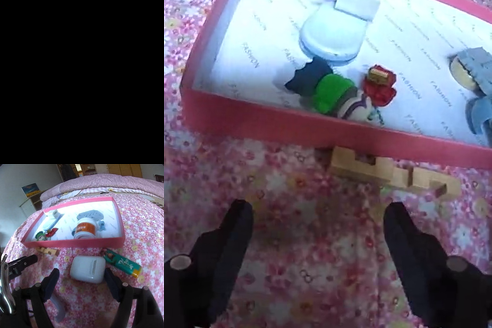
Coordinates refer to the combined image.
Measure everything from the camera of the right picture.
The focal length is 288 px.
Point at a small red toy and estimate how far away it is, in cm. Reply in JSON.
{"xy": [380, 87], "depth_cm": 16.7}
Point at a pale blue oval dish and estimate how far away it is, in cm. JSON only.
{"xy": [333, 35], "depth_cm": 17.8}
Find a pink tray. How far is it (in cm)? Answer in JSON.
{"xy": [281, 127], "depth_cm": 13.2}
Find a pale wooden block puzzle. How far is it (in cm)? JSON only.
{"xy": [389, 174], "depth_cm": 14.4}
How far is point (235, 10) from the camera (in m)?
0.192
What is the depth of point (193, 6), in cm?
19.0
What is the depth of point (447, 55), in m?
0.222
